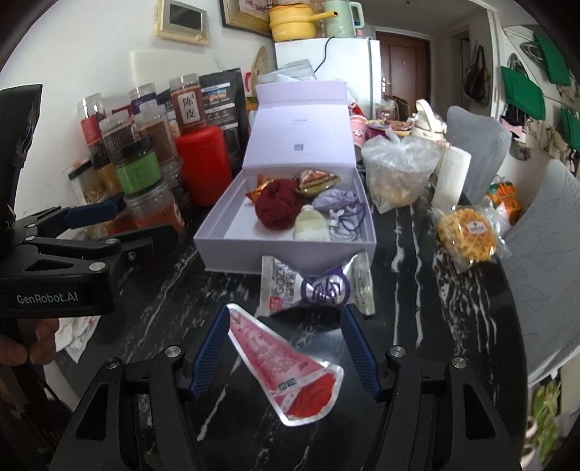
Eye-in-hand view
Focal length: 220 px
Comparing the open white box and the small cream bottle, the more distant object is the small cream bottle.
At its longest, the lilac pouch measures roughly 75 mm.
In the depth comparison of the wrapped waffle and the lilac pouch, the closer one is the wrapped waffle.
